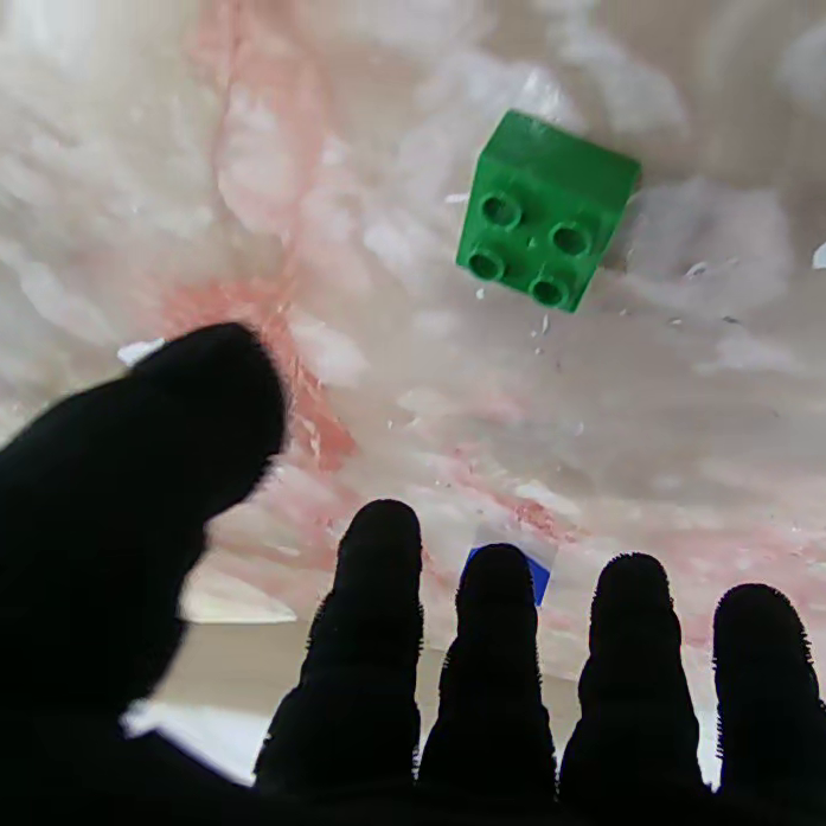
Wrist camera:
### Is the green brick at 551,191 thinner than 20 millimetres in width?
Nope.

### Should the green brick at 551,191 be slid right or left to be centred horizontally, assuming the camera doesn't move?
left

